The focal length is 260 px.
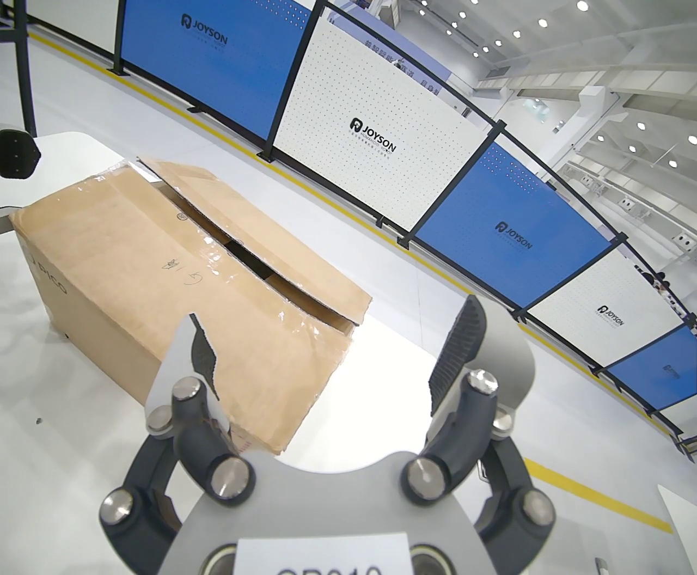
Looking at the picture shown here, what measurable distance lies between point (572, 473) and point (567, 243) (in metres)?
1.772

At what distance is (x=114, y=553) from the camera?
0.213 metres

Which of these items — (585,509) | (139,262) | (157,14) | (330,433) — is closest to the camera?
(139,262)

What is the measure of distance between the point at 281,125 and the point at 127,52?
4.797 ft

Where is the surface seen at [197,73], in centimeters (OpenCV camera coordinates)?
(-116.0, -172.8, 202.6)

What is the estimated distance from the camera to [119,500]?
0.061 meters

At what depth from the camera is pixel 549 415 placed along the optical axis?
180.0 centimetres

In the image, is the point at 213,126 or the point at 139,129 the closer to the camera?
the point at 139,129

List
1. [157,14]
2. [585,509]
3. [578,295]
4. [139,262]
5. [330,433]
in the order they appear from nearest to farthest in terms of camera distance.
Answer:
[139,262]
[330,433]
[585,509]
[157,14]
[578,295]

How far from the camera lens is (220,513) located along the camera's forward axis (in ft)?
0.174

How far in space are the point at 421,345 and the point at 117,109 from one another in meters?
2.493

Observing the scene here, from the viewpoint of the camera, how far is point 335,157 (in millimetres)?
2252

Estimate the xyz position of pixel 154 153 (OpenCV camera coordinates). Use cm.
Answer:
(-111.9, -79.8, 153.3)

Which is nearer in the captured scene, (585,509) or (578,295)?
(585,509)

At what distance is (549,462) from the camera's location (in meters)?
1.481

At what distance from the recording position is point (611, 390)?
271.3cm

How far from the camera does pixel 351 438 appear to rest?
39.0 cm

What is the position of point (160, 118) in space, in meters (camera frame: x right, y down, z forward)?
(-1.280, -1.186, 1.787)

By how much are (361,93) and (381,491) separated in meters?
2.403

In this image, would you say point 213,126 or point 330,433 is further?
point 213,126

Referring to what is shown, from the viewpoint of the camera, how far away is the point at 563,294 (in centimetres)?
245.8

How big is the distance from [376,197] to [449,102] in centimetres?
90.9

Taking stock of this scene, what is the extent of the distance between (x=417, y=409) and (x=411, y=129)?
2.137m
